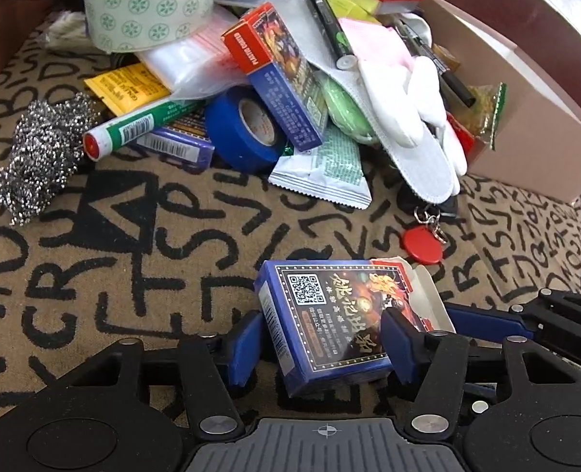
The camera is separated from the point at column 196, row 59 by 19 cm.
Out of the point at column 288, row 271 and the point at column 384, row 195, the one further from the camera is the point at column 384, row 195.
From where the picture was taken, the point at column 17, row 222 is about 15 cm away.
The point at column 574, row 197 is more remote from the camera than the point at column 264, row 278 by 27 cm.
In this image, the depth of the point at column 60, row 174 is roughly 15 cm.
